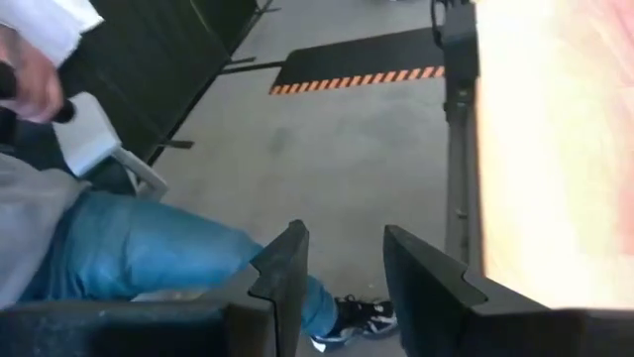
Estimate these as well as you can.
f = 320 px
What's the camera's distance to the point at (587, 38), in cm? Somewhere near 26.8 centimetres.
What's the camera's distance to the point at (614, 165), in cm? Somewhere near 19.4 centimetres.
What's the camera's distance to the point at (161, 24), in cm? Somewhere near 224.8 centimetres.
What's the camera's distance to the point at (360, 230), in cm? Somewhere near 130.6 centimetres.
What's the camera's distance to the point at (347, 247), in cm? Somewhere near 127.8 centimetres.
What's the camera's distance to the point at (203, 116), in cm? Somewhere near 235.8 centimetres.
